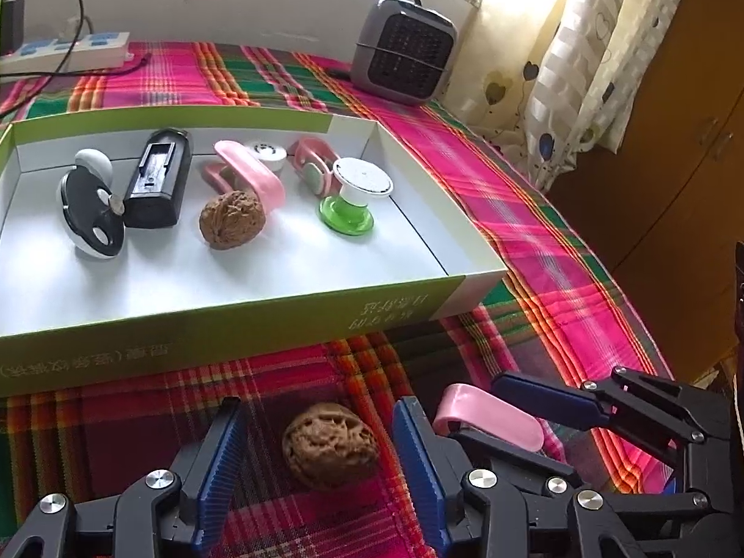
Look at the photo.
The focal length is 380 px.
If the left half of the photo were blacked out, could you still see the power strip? No.
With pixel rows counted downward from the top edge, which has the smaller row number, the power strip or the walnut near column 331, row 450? The power strip.
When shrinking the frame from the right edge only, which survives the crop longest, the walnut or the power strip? The power strip.
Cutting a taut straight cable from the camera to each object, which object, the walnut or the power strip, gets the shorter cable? The walnut.
